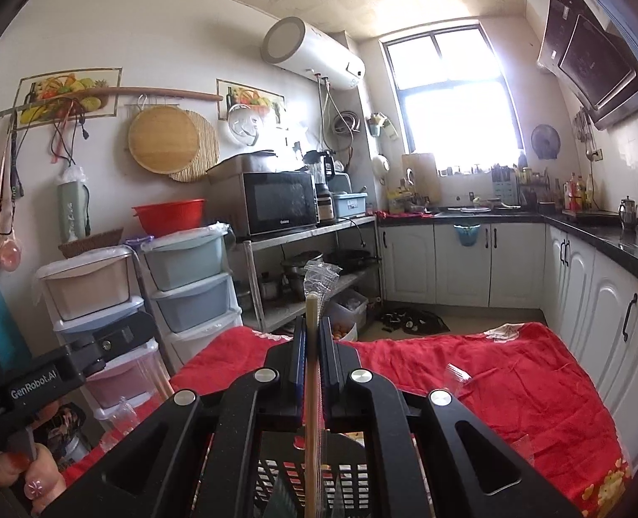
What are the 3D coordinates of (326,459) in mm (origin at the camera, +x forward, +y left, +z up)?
(152, -7, -152)

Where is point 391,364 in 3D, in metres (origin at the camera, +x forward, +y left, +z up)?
(0.440, -0.136, -0.196)

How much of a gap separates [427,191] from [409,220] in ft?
1.785

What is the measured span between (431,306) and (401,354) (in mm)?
1539

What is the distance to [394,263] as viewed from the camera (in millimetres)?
1898

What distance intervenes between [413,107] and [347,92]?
2.202 feet

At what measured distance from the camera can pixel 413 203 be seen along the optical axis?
2.063 metres

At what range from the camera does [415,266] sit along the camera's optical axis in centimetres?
180.8

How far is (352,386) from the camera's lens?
7.7 cm

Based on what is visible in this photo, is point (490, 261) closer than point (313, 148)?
Yes

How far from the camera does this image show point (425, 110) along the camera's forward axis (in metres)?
2.017

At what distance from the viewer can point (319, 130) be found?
1948mm

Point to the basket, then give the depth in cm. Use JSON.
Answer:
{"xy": [272, 472], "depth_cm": 16.4}

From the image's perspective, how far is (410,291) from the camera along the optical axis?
1.877 meters

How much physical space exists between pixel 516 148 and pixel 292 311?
2.232m

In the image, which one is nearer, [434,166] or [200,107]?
[200,107]

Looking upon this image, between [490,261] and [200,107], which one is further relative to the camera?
[490,261]

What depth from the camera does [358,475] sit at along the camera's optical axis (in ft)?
0.510
